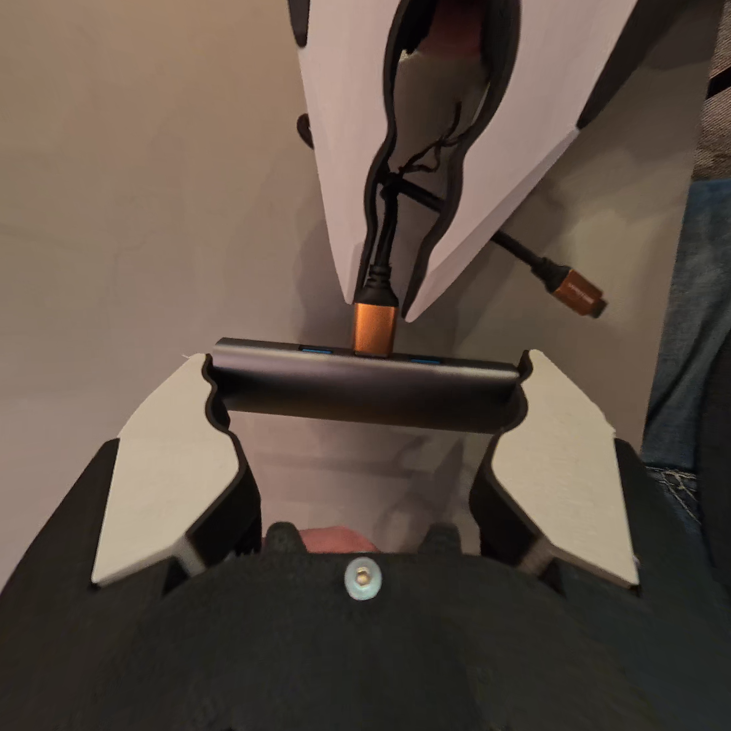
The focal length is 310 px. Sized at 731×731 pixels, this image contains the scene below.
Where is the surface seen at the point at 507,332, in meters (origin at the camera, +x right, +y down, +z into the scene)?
(0.086, -0.020, 0.186)

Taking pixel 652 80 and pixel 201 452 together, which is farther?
pixel 652 80

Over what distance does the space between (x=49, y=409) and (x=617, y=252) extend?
1.139ft

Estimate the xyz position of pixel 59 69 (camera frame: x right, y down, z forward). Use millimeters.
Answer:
(-158, -153, 158)

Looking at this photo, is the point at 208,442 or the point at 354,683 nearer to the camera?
the point at 354,683

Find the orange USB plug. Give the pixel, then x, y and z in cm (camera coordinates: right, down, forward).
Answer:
[374,332], at (0.3, -1.1, 10.5)

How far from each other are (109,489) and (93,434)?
157mm

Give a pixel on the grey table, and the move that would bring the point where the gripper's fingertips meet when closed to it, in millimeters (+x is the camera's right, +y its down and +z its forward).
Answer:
[118,198], offset (-135, -81, 24)

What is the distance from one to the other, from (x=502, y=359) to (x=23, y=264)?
0.912ft

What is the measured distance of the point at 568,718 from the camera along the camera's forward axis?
3.7 cm

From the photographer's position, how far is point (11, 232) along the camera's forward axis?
0.17m

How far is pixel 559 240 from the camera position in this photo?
7.09 inches

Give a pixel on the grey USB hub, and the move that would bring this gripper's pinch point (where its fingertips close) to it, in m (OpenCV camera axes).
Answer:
(364, 385), offset (-0.001, 0.018, -0.034)

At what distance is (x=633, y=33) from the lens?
0.06 metres

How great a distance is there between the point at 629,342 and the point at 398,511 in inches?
7.01

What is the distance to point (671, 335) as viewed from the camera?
21.8 cm

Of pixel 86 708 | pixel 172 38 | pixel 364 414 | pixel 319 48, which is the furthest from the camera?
pixel 172 38

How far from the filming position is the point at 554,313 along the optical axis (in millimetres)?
185

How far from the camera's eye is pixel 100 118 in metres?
0.16

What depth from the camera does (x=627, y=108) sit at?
17.2 centimetres
